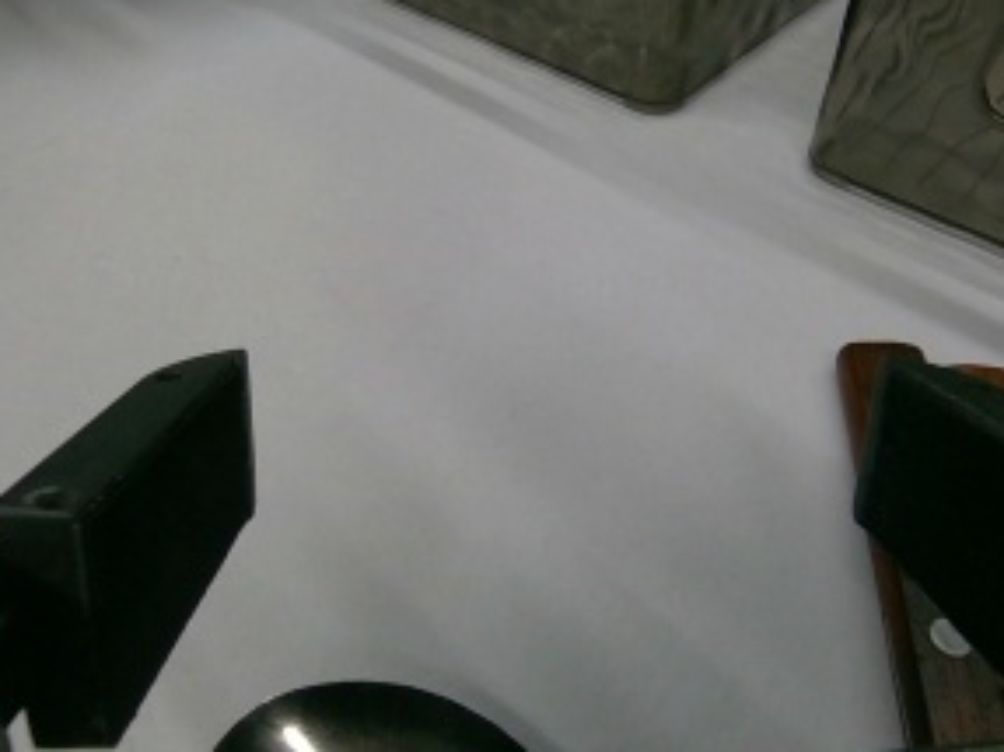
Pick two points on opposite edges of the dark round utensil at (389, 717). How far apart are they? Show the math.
Real size ≈ 3.7 cm
Endpoints: (243, 717), (484, 717)
Size in pixels = 484 - 243 = 241 px
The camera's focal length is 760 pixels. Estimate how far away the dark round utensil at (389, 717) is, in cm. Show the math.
Depth = focal length · real size / size in pixels = 760 · 3.7 / 241 = 11.7 cm
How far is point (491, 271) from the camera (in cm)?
18.5
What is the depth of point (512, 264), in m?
0.186
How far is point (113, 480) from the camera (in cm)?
6.3
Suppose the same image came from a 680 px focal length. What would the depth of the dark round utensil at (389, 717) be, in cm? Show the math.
Depth = focal length · real size / size in pixels = 680 · 3.7 / 241 = 10.4 cm
